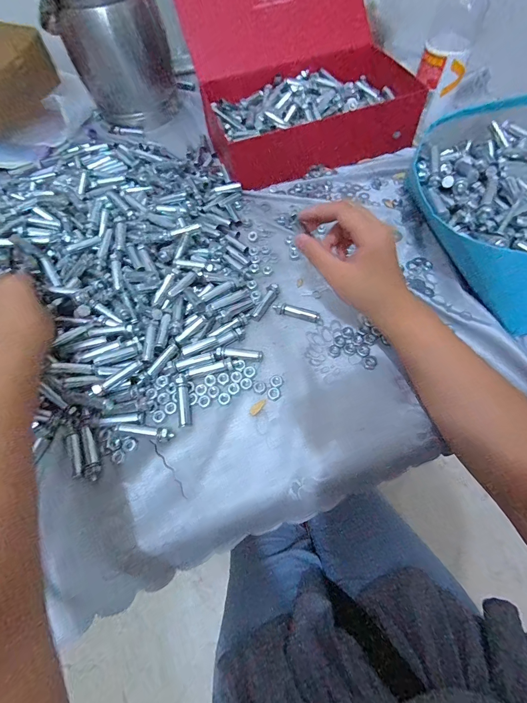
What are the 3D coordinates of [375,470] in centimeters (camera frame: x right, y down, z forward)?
(10.9, 11.5, 31.1)

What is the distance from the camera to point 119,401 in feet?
1.100

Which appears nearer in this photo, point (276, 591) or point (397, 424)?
point (397, 424)

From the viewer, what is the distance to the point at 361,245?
0.921 feet

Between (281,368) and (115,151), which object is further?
(115,151)

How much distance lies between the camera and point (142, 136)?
580 mm

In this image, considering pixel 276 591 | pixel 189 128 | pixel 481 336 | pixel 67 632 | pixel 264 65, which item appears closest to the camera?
pixel 67 632

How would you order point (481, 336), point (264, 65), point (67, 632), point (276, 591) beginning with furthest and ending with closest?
1. point (264, 65)
2. point (276, 591)
3. point (481, 336)
4. point (67, 632)

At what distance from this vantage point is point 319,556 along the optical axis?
1.533 ft

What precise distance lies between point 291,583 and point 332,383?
0.299 m

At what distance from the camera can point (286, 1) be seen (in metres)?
0.508

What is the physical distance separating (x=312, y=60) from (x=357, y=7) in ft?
0.313

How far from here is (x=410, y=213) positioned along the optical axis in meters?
0.444

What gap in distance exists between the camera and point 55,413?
33.0 centimetres

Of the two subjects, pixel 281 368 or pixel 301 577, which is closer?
pixel 281 368

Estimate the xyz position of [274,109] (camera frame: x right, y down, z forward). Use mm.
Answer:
(17, -365, 483)

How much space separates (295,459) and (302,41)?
0.636 m

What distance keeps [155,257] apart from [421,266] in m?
0.337

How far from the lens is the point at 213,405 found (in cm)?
33.5

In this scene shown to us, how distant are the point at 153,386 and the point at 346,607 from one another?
361 mm

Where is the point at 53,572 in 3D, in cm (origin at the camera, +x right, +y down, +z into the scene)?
(-17.9, 18.9, 27.4)

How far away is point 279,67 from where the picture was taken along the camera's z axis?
1.714 feet

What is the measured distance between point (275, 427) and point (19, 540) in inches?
8.33
